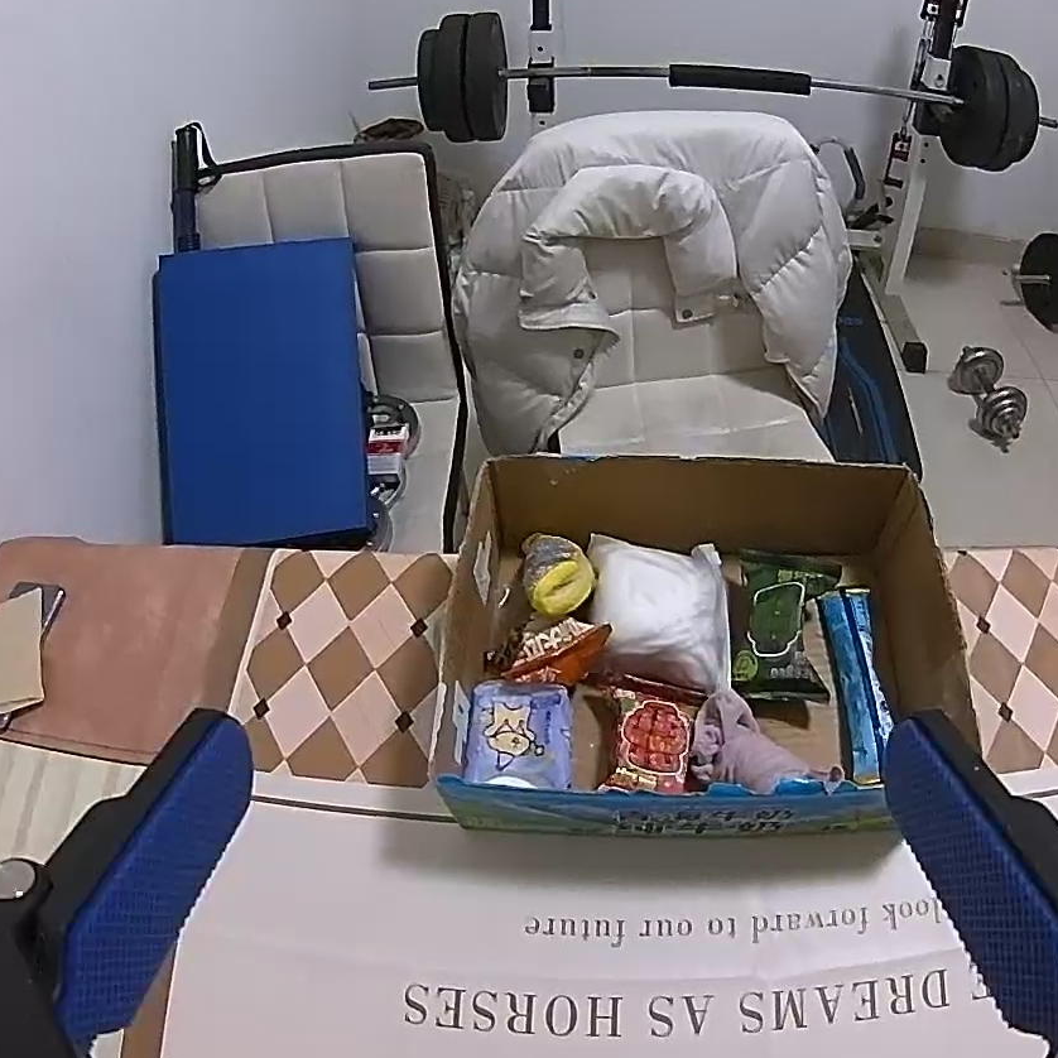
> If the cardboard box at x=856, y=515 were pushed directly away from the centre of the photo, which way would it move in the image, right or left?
right
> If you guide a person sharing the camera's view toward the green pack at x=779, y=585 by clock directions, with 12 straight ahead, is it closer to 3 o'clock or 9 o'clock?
3 o'clock
